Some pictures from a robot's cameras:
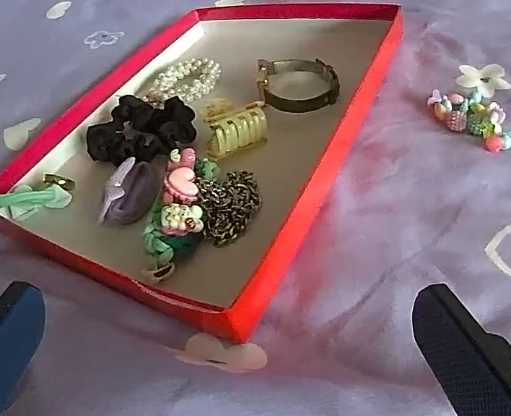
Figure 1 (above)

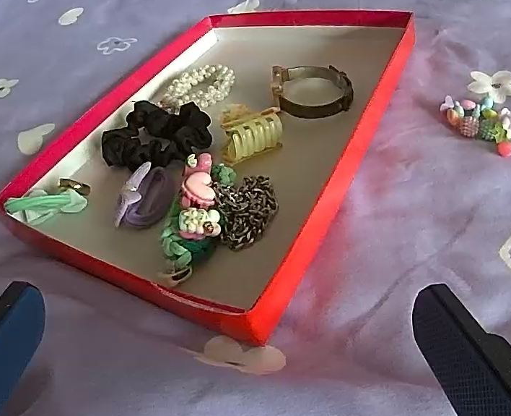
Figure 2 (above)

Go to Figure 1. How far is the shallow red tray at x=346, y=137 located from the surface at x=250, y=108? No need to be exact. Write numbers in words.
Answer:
sixty-two millimetres
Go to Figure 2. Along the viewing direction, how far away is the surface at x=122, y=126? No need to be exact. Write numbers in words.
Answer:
three hundred forty-two millimetres
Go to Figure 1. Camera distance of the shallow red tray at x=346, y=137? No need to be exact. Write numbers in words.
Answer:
two hundred forty-two millimetres
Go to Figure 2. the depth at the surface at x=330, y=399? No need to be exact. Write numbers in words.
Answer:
one hundred thirty-four millimetres
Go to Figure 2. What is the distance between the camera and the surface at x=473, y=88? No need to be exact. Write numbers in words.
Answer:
two hundred eighty millimetres
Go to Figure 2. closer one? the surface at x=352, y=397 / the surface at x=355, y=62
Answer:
the surface at x=352, y=397
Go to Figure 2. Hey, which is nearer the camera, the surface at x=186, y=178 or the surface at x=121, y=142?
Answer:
the surface at x=186, y=178
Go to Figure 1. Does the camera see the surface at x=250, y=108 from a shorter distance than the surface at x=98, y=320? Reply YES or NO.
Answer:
NO
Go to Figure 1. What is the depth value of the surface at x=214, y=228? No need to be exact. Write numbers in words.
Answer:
two hundred twenty-three millimetres
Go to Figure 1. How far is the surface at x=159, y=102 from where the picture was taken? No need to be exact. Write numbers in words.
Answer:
three hundred thirty-one millimetres
